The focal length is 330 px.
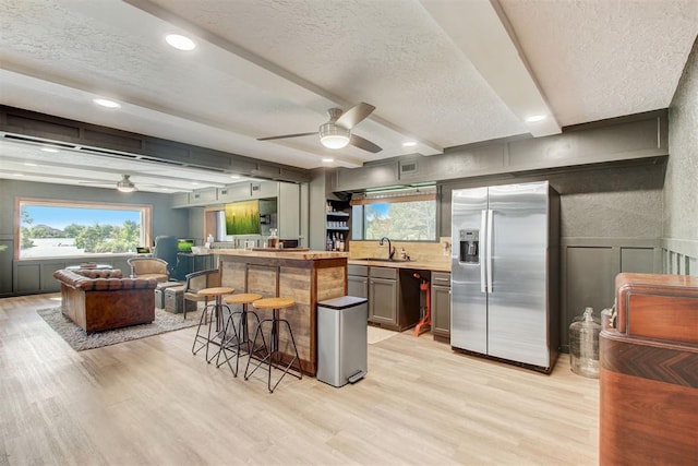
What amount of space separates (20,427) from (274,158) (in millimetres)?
4027

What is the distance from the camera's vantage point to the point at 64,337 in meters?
4.40

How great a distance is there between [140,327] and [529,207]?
212 inches

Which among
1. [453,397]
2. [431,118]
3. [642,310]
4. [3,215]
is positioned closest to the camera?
[642,310]

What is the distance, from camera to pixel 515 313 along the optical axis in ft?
11.6

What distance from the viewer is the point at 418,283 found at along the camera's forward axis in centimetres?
518

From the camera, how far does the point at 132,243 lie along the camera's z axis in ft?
30.4

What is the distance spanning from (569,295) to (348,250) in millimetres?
3493

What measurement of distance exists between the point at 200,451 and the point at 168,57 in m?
2.59

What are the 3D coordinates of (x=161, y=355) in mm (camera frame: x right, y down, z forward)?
(-2134, 1394, 3814)

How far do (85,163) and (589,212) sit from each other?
738 centimetres

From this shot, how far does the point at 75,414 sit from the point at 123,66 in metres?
2.62

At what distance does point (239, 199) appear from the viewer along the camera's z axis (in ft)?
25.1

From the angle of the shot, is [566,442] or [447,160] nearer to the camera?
[566,442]

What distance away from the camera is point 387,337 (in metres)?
4.52

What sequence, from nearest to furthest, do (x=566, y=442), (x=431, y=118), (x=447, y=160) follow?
(x=566, y=442), (x=431, y=118), (x=447, y=160)

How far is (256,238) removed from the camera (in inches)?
302

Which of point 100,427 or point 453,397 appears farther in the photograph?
point 453,397

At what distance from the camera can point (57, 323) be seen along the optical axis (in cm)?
507

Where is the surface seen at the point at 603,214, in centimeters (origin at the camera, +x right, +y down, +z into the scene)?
(287, -21, 377)

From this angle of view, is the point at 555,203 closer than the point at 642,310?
No

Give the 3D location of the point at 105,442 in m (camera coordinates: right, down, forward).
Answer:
(-1.61, 1.38, 2.20)

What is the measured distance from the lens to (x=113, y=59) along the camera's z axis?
2.30 meters
